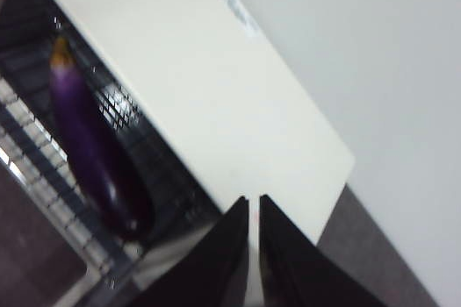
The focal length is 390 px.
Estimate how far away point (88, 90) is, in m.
0.36
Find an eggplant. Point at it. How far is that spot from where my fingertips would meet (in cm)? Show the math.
Where the fingertips would meet: pixel (255, 207), depth ≈ 12.3 cm
Eggplant: pixel (109, 180), depth ≈ 35.5 cm
Ahead = object depth - fingertip depth = 35.5 - 12.3 = 23.2 cm
Right of the fingertips ≈ -12.8 cm
Down from the fingertips ≈ 3.1 cm
Straight-line distance = √(ahead² + right² + down²) = √(23.2² + (-12.8)² + 3.1²) = 26.7 cm
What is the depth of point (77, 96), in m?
0.35
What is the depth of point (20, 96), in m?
0.38
